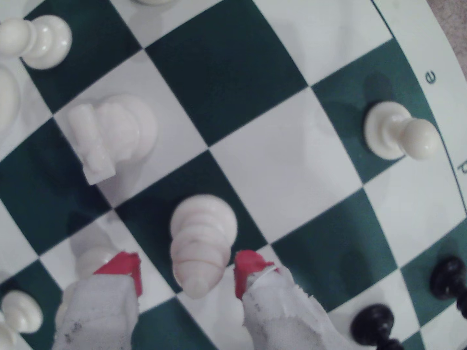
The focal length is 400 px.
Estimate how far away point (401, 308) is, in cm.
13.3
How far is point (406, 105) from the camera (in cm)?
11.7
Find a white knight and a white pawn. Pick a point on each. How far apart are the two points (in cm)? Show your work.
White knight: pixel (113, 134), depth ≈ 9.8 cm
White pawn: pixel (401, 134), depth ≈ 9.8 cm
Difference in the image plane ≈ 7.8 cm
Depth difference = 9.8 - 9.8 = 0.0 cm
Total distance = √(difference in the image plane² + depth difference²) = √(7.8² + 0.0²) = 7.8 cm
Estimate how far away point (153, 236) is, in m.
0.132
